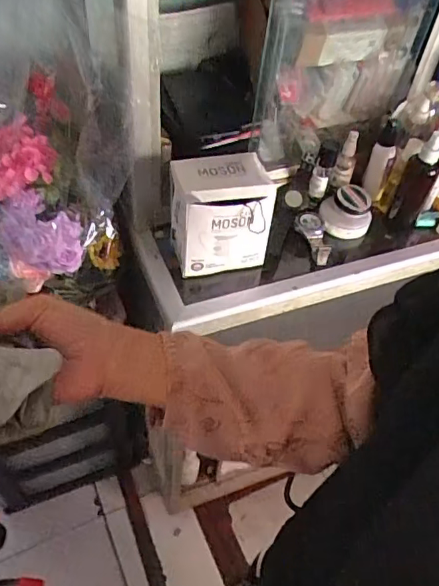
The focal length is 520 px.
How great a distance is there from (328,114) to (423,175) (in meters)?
0.176

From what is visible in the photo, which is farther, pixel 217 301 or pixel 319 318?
pixel 319 318

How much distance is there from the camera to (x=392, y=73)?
79.0 centimetres

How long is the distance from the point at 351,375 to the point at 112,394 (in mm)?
185

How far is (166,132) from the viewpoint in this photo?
30.69 inches

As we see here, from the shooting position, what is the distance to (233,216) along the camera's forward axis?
26.31 inches

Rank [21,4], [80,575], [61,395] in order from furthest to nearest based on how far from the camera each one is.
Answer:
[80,575]
[21,4]
[61,395]

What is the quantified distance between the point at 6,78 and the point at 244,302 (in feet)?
1.585

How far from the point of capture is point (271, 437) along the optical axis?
16.06 inches

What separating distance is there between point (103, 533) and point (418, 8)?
4.513 feet

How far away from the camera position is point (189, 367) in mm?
400

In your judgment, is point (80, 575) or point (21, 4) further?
point (80, 575)

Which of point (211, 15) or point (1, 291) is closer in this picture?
point (1, 291)

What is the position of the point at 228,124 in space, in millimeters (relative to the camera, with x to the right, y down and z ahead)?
(17, -322, 982)

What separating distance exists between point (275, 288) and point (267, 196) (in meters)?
0.146

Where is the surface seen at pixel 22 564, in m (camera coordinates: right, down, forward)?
(-0.494, 0.679, 1.315)

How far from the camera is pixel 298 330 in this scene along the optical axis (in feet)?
2.661

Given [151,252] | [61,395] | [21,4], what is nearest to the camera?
[61,395]

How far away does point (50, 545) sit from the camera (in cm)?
134.8

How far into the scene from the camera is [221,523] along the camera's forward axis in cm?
138.0

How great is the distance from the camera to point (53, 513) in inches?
53.67

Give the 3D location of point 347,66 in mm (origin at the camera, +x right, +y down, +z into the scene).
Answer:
(190, -336, 760)

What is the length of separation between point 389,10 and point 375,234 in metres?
0.328
